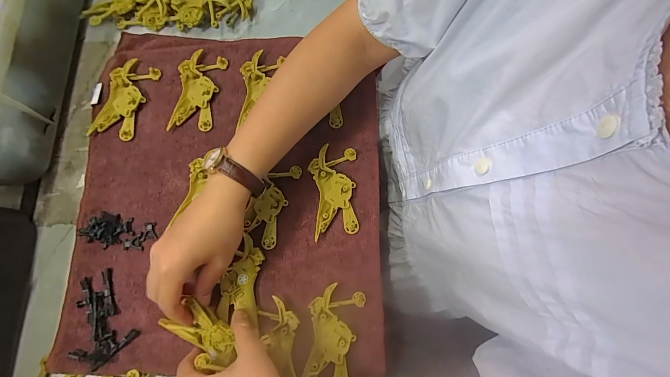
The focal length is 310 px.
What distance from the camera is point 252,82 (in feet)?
1.248

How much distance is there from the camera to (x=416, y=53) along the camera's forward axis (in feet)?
0.928

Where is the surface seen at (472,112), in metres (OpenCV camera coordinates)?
(0.100, -0.055, 0.225)

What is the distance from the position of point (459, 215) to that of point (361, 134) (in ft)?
0.535

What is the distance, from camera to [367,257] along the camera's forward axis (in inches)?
13.34

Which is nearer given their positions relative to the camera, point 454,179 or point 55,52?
point 454,179

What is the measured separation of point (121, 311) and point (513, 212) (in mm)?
382

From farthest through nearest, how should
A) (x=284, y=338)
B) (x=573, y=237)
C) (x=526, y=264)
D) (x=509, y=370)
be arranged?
(x=284, y=338), (x=509, y=370), (x=526, y=264), (x=573, y=237)

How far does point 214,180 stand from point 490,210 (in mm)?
223

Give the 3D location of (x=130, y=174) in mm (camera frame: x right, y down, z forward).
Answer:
(-240, -16, 363)

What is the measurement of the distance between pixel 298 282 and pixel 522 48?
0.917 ft

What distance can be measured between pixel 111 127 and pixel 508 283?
44.1 centimetres

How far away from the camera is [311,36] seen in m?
0.292

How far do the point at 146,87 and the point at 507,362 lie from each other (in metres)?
0.475

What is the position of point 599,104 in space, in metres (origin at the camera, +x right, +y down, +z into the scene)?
(0.132, -0.042, 0.156)

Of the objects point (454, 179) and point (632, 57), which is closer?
point (632, 57)

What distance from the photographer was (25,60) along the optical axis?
1.111ft

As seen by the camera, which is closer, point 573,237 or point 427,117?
point 573,237

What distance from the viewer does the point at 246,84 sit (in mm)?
378

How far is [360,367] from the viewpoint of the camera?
316mm

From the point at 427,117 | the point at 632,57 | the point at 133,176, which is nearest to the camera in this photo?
the point at 632,57

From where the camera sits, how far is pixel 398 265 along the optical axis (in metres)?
0.410

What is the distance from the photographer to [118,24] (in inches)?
15.98
